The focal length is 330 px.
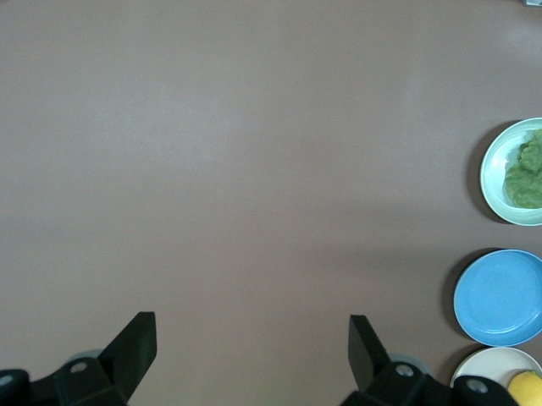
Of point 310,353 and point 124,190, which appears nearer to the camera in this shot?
point 124,190

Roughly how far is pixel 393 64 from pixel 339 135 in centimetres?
16.1

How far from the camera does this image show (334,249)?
2.100 feet

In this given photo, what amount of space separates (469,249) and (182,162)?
22.93 inches

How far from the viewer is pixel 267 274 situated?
646mm

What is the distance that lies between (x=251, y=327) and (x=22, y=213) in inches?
19.67

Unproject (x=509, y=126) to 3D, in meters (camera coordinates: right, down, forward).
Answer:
(0.443, -0.151, 0.611)

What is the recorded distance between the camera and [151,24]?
0.59 metres

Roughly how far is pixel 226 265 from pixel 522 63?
66.7 cm

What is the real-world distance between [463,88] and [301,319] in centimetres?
53.7

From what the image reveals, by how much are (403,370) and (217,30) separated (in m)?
0.63

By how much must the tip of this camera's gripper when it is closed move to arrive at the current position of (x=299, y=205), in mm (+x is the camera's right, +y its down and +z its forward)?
(59, -64, 465)

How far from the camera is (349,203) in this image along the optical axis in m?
0.63

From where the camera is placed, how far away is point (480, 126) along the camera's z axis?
611 millimetres

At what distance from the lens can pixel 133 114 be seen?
0.61m

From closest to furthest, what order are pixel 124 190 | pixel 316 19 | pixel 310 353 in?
pixel 316 19
pixel 124 190
pixel 310 353

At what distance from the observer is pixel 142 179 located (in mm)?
623

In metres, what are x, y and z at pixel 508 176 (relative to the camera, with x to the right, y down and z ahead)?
(0.441, -0.057, 0.611)

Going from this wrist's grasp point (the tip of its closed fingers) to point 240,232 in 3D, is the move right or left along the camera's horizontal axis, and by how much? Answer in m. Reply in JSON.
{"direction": "left", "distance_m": 0.053}

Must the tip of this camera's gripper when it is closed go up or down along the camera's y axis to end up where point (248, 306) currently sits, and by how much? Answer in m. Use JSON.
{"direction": "down", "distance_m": 0.137}

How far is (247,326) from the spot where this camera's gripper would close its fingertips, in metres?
0.53

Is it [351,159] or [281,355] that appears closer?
[351,159]

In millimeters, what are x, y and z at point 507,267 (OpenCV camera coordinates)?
(458, 120, 636)

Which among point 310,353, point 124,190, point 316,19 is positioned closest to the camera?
point 316,19

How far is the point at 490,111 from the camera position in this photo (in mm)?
607

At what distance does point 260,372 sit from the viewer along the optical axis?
0.67 metres
